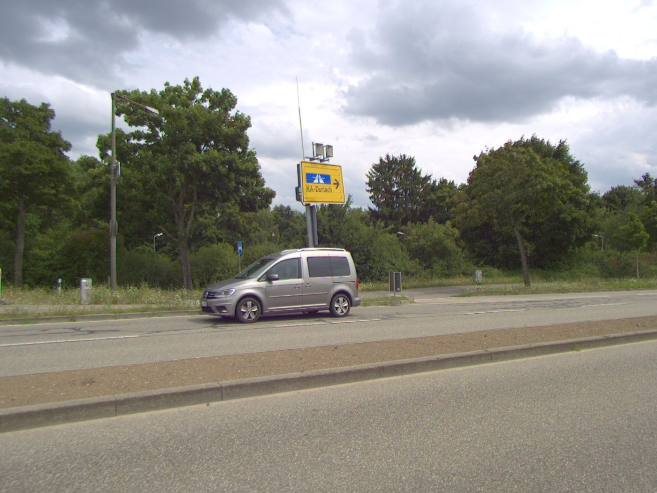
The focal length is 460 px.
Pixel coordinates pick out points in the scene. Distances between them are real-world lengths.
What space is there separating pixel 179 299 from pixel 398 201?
2055 inches

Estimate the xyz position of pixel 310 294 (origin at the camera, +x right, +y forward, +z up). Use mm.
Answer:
(-474, 12094, -1197)

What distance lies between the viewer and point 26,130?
3019cm

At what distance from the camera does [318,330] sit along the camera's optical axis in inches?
353

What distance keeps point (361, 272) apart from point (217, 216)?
2948 centimetres

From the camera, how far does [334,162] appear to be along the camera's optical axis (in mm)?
17306

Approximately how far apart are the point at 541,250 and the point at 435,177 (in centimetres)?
2630

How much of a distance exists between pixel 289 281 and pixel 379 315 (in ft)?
7.98

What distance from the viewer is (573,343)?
7.74m

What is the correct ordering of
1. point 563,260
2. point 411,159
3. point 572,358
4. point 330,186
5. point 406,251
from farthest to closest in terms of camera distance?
1. point 411,159
2. point 563,260
3. point 406,251
4. point 330,186
5. point 572,358

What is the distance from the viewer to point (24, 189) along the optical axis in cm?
2986

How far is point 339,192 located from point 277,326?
859 centimetres

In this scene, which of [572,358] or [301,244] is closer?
[572,358]

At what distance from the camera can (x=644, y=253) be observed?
5179cm

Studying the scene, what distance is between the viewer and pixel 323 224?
100 feet

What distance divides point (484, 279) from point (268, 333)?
2855 cm

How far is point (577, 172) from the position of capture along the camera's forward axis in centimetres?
4017

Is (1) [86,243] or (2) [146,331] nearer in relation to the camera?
(2) [146,331]

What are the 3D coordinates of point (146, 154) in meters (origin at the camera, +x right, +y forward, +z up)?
(-10.14, 25.39, 4.92)

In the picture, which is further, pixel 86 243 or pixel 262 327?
pixel 86 243

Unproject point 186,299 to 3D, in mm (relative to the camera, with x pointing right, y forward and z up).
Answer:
(-4386, 14059, -1585)

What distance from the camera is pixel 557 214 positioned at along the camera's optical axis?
3825cm

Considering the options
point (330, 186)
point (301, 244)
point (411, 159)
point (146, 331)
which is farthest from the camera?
point (411, 159)
